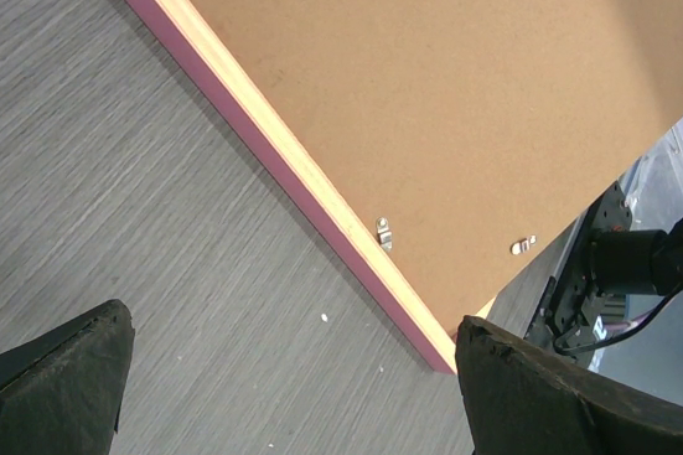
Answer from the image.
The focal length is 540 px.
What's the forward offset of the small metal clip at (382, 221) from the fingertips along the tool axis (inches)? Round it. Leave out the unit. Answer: 6
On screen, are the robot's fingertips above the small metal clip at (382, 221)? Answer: No
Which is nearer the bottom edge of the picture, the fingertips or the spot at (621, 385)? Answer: The spot at (621, 385)
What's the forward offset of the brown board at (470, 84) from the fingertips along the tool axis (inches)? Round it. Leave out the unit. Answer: 9
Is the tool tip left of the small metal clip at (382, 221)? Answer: Yes
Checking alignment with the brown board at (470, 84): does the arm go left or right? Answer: right
